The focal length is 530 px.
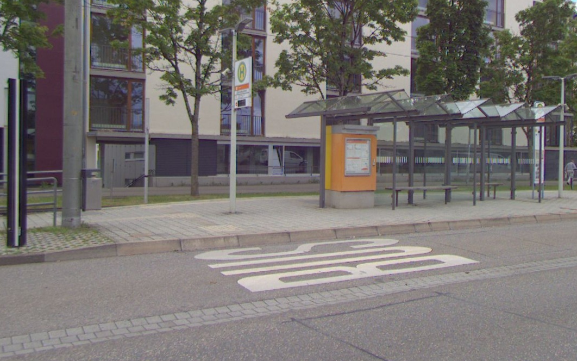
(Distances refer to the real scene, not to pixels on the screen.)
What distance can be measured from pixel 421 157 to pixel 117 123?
15.1 metres

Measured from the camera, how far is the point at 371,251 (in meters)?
8.41

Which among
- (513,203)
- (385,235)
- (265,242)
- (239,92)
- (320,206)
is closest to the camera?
(265,242)

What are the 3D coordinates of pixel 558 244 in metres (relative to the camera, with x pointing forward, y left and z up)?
(9.57, -4.79, -1.08)

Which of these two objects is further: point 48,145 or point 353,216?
point 48,145

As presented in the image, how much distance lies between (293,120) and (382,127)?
646cm

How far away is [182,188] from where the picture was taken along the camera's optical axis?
69.9 ft

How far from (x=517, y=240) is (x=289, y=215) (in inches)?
172

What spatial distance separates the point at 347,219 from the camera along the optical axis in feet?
34.5

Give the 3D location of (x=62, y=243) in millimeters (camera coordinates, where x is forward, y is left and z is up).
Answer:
(7781, 3269, -867)

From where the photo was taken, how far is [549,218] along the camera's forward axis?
1301 cm

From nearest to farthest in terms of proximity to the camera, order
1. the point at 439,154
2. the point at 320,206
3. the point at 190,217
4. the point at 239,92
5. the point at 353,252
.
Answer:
1. the point at 353,252
2. the point at 190,217
3. the point at 239,92
4. the point at 320,206
5. the point at 439,154

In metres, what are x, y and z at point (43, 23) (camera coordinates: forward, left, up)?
(18.28, 8.50, 5.22)

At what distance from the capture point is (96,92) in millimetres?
26409

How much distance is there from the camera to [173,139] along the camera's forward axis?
2475cm

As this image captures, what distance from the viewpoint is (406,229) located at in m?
10.8

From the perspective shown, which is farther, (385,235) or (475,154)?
(475,154)

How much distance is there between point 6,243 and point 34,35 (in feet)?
36.4

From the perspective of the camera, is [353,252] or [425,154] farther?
[425,154]

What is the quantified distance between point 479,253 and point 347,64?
14.6m

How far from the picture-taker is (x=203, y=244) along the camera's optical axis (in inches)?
339

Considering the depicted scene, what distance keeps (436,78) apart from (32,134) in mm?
18055

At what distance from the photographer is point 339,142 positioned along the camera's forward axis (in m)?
13.0
